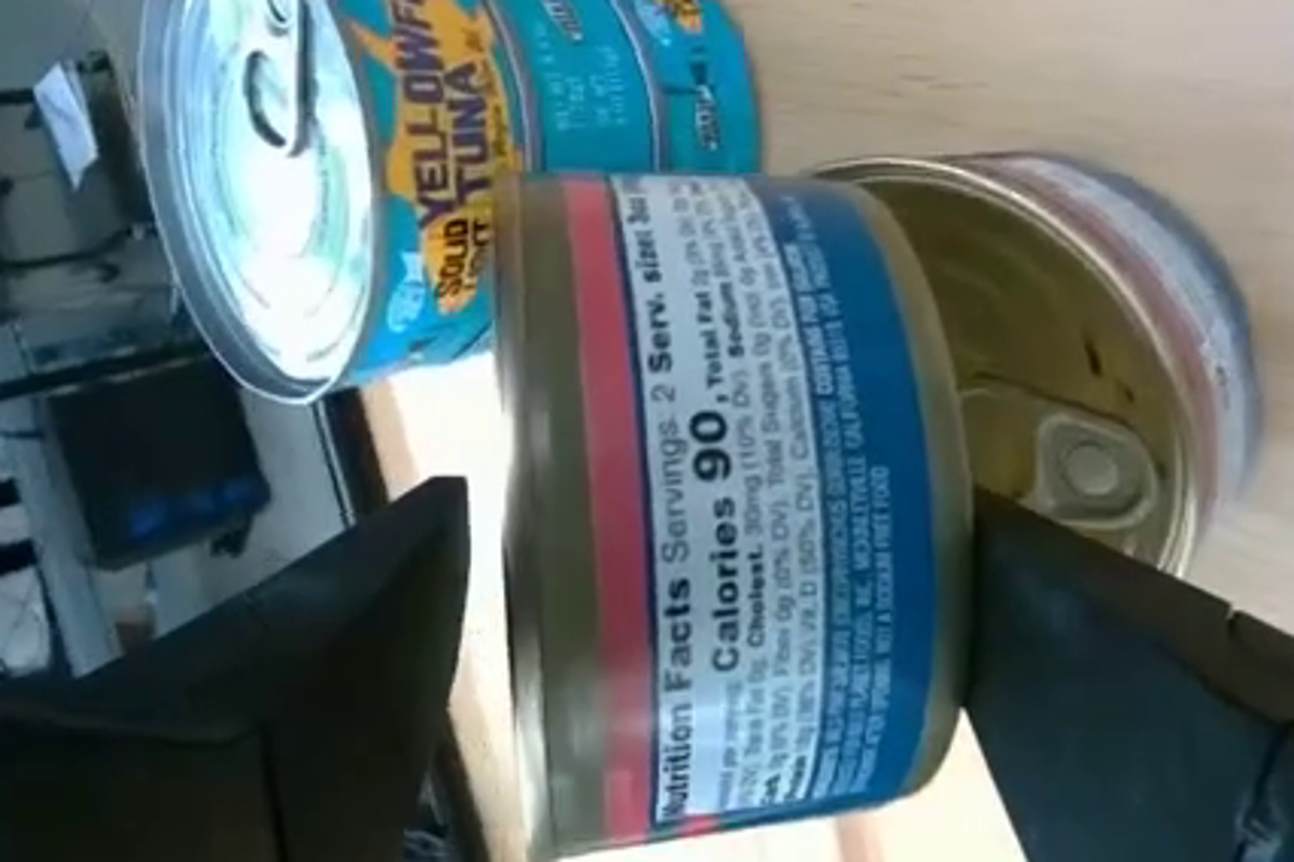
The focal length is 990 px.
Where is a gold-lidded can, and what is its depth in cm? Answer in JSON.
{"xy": [1085, 417], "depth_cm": 12.7}
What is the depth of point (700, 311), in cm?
9.3
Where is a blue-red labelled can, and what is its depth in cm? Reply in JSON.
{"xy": [724, 508], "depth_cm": 8.8}
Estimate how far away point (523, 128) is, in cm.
16.0
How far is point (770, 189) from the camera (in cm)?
10.9
